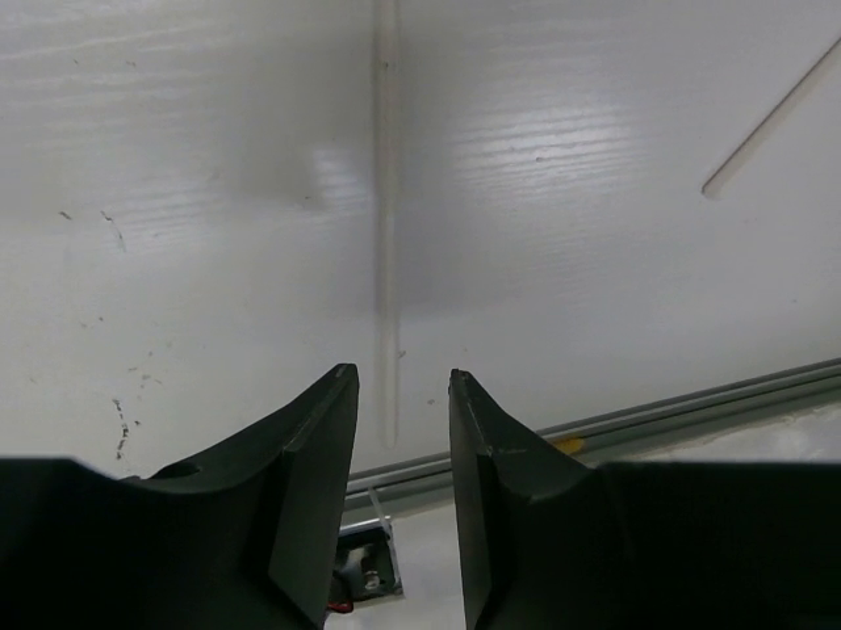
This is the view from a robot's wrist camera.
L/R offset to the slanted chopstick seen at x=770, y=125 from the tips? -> Right: 14.2cm
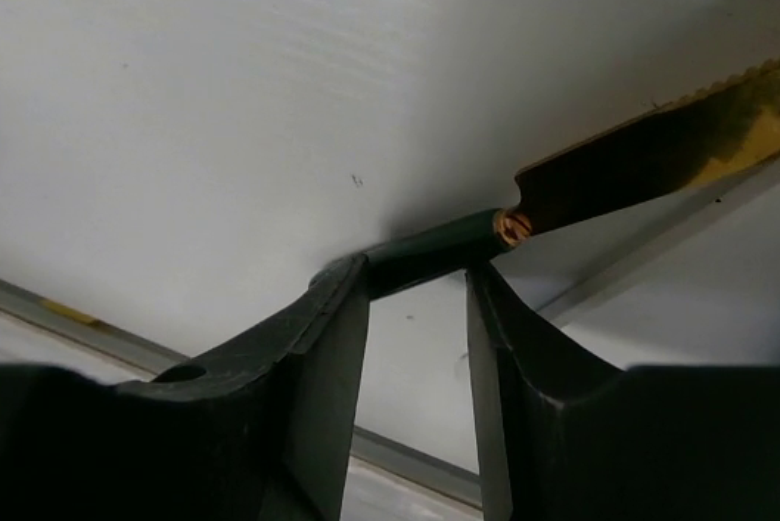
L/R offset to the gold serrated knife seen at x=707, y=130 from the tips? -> Right: 4.9cm
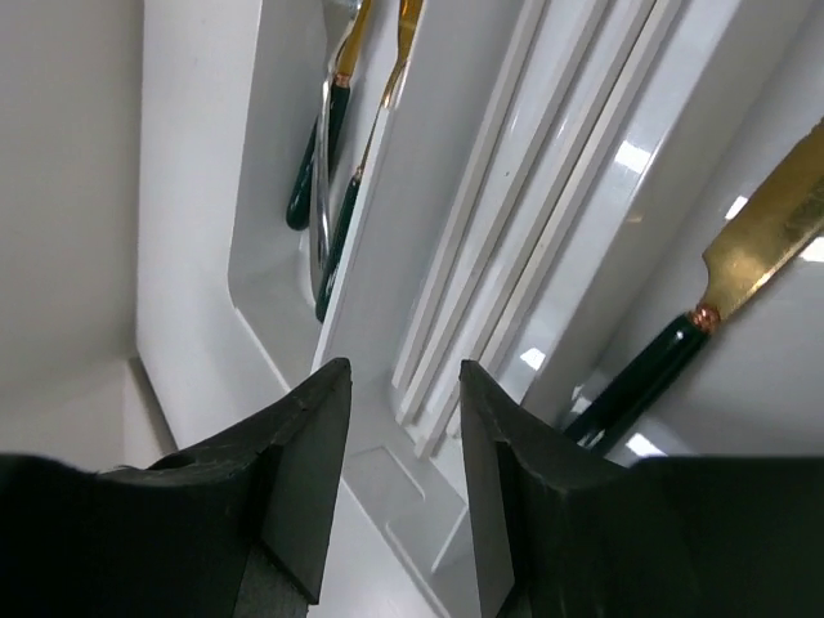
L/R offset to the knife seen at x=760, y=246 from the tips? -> Right: 8.1cm
